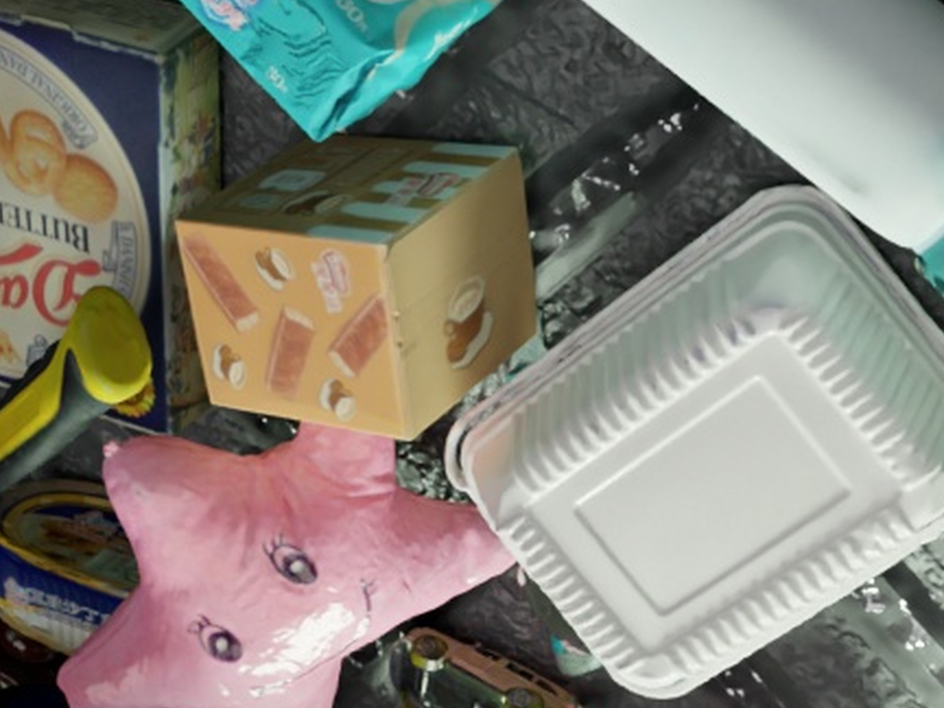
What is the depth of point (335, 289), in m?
0.705
